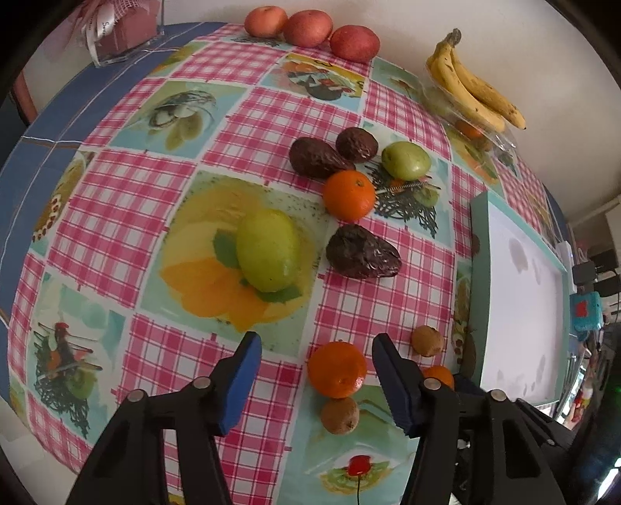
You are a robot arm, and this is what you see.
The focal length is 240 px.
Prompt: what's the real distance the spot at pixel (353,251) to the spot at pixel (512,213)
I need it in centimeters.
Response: 22.9 cm.

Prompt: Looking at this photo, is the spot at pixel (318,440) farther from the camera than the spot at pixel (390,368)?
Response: Yes.

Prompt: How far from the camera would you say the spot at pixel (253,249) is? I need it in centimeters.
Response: 11.9 cm.

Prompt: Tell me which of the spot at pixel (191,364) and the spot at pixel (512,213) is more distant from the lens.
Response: The spot at pixel (512,213).

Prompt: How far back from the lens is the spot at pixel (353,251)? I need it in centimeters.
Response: 13.4 cm.

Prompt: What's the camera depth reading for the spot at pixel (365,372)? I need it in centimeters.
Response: 12.4 cm.

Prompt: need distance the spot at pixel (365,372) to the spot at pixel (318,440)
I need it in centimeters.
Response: 5.8 cm.

